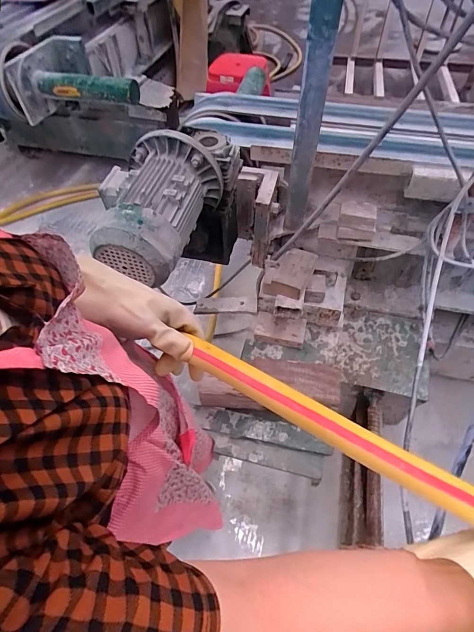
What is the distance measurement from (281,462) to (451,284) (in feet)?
2.510

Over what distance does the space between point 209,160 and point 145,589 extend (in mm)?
730

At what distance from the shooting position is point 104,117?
6.188 ft

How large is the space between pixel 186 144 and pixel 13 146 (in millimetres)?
1978

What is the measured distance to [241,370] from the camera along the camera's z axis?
379 millimetres

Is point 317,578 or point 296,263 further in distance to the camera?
point 296,263

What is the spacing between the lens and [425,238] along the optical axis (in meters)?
0.904

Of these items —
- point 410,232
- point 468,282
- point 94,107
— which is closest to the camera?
point 410,232

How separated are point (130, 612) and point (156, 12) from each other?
270.4cm

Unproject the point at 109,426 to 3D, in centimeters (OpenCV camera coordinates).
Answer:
(-9.5, 8.2, 26.0)

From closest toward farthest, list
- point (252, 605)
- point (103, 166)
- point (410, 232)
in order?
1. point (252, 605)
2. point (410, 232)
3. point (103, 166)

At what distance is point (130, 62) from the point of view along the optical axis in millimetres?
1897

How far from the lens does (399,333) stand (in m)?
1.035

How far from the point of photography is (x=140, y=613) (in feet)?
0.587

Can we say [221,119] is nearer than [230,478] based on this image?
Yes

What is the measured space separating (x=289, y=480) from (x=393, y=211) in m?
0.939

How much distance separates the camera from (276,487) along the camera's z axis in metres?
1.204

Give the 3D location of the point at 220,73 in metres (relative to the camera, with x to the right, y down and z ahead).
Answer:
(-0.091, -1.317, 1.903)

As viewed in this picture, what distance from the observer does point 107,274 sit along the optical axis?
0.443 meters

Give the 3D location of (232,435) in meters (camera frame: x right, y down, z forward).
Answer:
(-0.010, 0.262, 0.767)

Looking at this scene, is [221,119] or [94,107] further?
[94,107]

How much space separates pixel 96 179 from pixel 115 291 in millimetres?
1951

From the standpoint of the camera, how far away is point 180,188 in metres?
0.690
